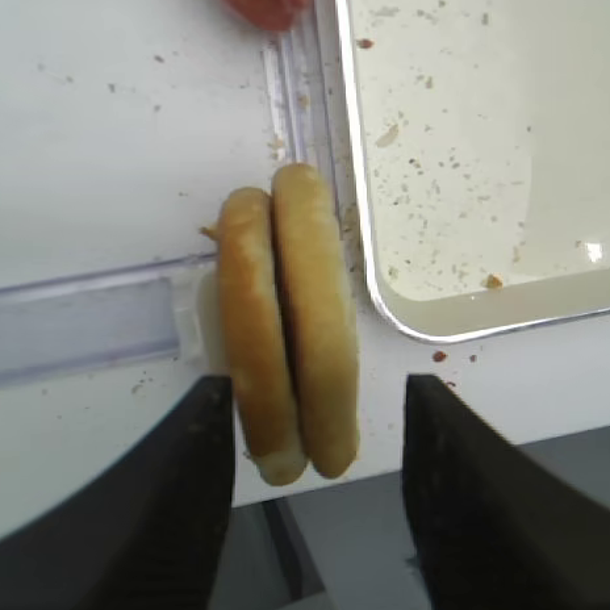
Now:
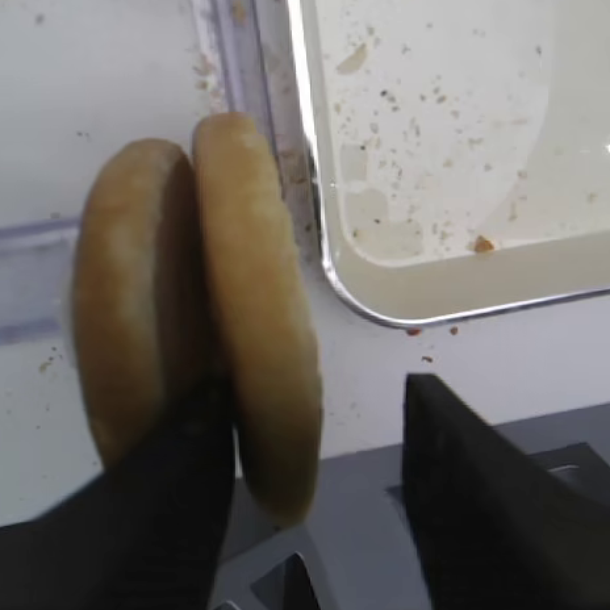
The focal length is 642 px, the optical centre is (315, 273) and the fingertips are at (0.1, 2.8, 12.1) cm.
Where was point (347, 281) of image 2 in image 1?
[386, 302]
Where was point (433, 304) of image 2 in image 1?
[455, 326]
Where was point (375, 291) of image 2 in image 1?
[408, 315]
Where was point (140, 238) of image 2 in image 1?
[262, 242]
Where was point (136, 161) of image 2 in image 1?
[249, 195]
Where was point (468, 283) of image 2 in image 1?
[484, 309]
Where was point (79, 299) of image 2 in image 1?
[224, 284]
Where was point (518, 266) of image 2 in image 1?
[523, 296]
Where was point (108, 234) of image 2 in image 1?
[241, 240]
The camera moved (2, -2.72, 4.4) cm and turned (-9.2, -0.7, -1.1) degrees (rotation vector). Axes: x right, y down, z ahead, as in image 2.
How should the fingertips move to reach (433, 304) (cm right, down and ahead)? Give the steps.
In image 1: (455, 326)
Lens distortion: small
Corrected for the turn = (455, 326) rotated by (9.2, 0.7, 1.1) degrees = (463, 225)
Disparity in y = 225 - 304 = -79 px
Pixels from centre = 225 - 273 = -48 px
Depth = (focal length * move down - pixels from centre * move ahead) / disparity = (642 * (-2.72) - (-48) * 4.4) / (-79) = (-1746.24 - (-211.2)) / (-79) = -1535.04 / (-79) = 19.4 cm
Right of the camera = (x - centre x) * depth / focal length = (433 - 315) * 19.4 / 642 = 3.6 cm
Down from the camera = (y - centre y) * depth / focal length = (304 - 273) * 19.4 / 642 = 0.9 cm
Offset = (right, down, depth) - fingertips = (3.6, 0.9, 19.4) - (0.1, 2.8, 12.1) = (3.5, -1.9, 7.3) cm
Between the fingers? no
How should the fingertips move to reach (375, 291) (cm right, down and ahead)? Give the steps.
In image 1: (408, 315)
Lens distortion: small
Corrected for the turn = (408, 315) rotated by (9.2, 0.7, 1.1) degrees = (416, 214)
Disparity in y = 214 - 291 = -77 px
Pixels from centre = 214 - 273 = -59 px
Depth = (focal length * move down - pixels from centre * move ahead) / disparity = (642 * (-2.72) - (-59) * 4.4) / (-77) = (-1746.24 - (-259.6)) / (-77) = -1486.64 / (-77) = 19.3 cm
Right of the camera = (x - centre x) * depth / focal length = (375 - 315) * 19.3 / 642 = 1.8 cm
Down from the camera = (y - centre y) * depth / focal length = (291 - 273) * 19.3 / 642 = 0.5 cm
Offset = (right, down, depth) - fingertips = (1.8, 0.5, 19.3) - (0.1, 2.8, 12.1) = (1.7, -2.3, 7.2) cm
Between the fingers? no
